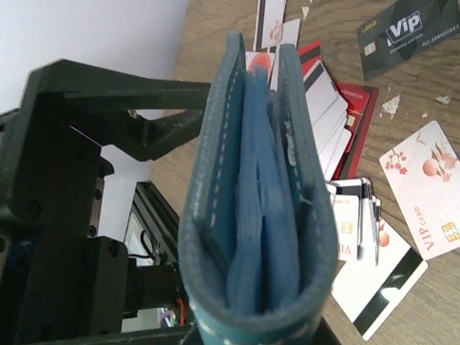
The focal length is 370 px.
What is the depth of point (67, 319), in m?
0.15
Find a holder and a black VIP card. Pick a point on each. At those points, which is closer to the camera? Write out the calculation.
Holder: pixel (255, 217), depth ≈ 5.2 cm
Black VIP card: pixel (412, 29), depth ≈ 28.5 cm
Comparison: 5.2 < 28.5
Closer: holder
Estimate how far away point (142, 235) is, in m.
0.73
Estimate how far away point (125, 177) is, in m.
0.79
